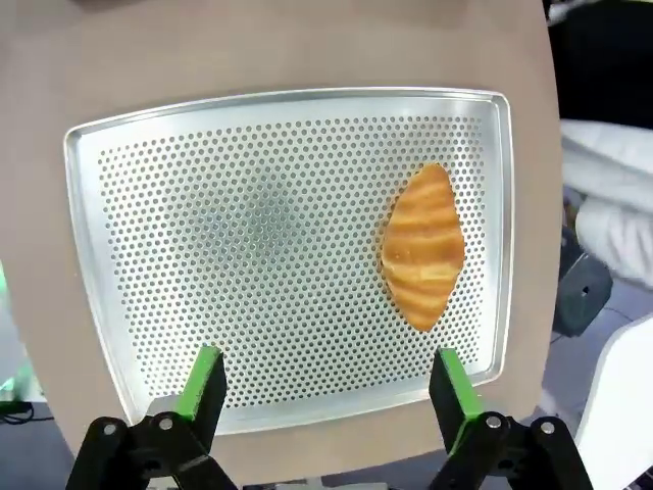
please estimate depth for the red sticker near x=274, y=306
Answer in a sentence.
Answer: I don't see the red sticker anywhere in the frame.
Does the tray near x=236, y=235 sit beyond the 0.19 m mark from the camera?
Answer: Yes.
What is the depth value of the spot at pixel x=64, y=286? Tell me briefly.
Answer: Looks like 0.284 m.
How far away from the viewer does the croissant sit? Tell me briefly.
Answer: Roughly 0.286 m.
